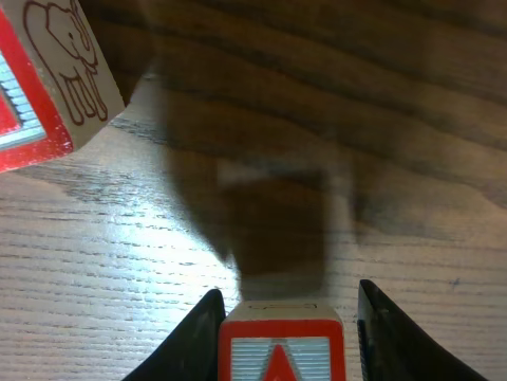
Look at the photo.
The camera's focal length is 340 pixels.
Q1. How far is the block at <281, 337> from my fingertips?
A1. 19 mm

